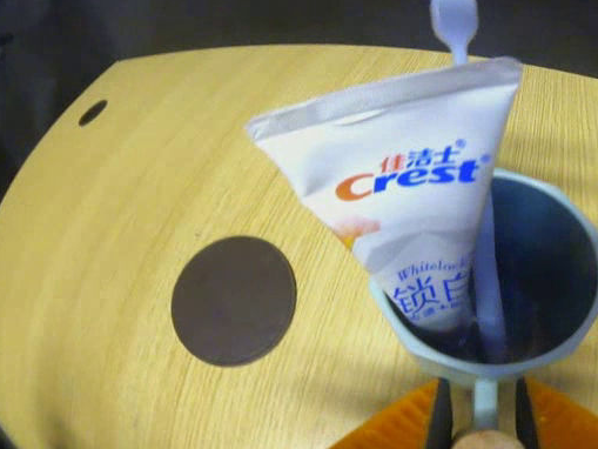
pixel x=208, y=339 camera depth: 8.9 inches
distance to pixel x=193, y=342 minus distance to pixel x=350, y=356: 1.5 inches
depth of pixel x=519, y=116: 9.5 inches
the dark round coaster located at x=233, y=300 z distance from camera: 9.2 inches
